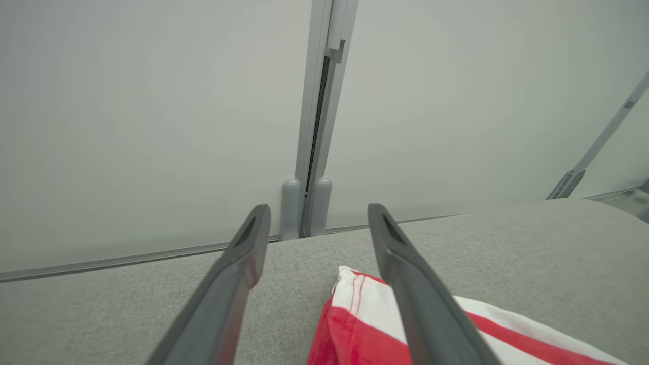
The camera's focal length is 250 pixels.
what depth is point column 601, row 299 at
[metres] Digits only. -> 0.21
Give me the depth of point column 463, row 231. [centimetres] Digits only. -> 26
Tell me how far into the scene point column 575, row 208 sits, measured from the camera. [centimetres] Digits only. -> 38
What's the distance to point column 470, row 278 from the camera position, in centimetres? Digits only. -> 21
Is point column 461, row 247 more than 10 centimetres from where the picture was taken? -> yes
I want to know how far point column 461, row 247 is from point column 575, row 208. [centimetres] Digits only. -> 30
